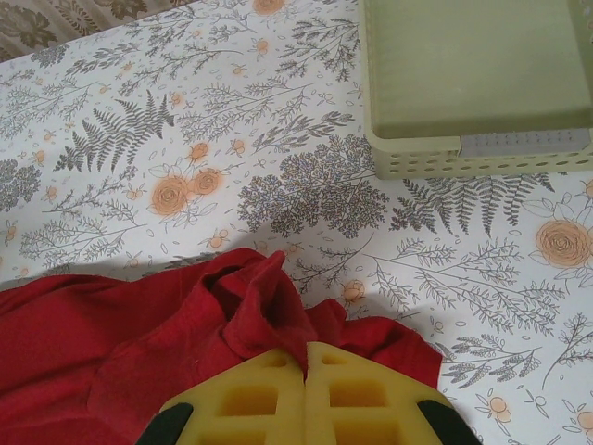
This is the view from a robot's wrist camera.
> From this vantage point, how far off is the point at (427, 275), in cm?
About 30.4 cm.
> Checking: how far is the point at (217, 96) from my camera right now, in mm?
About 409 mm.
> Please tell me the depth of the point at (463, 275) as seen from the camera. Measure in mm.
About 298 mm.
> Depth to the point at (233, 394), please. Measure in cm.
About 7.0 cm.
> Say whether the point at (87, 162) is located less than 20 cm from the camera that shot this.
No.
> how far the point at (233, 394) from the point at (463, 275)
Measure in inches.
About 10.7 in.
